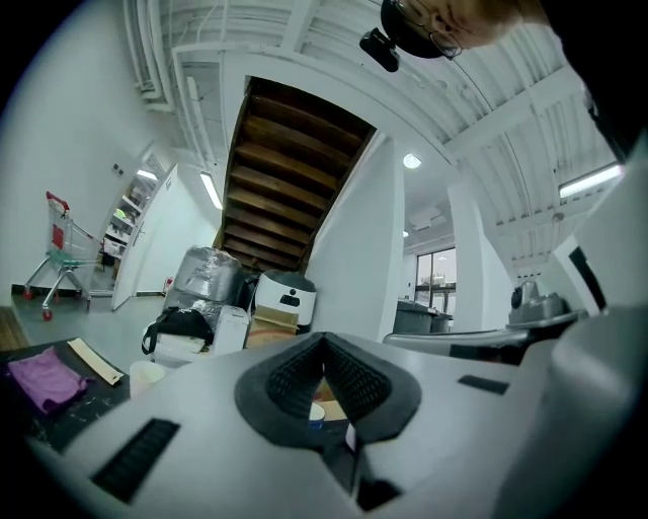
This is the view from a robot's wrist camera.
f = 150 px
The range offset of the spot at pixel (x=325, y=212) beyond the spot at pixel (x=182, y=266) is 0.77 m.
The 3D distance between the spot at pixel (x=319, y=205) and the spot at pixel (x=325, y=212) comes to 0.11 m.
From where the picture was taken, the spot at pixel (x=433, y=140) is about 0.99 m away.
